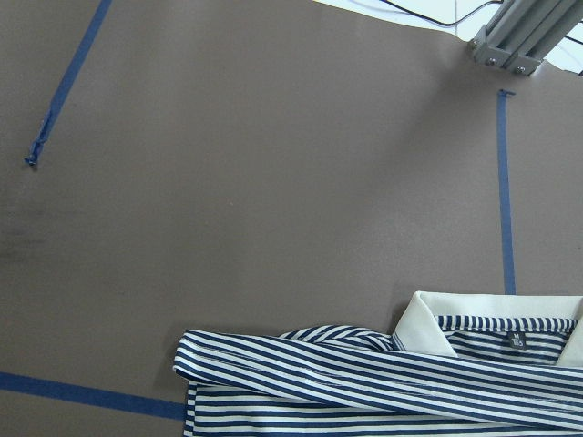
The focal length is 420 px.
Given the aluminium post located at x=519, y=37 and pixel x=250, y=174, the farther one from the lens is the aluminium post located at x=519, y=37.
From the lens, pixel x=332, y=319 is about 32.0 cm away.
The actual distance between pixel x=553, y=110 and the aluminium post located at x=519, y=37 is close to 8.8 cm.
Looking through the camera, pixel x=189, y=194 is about 33.8 cm away.
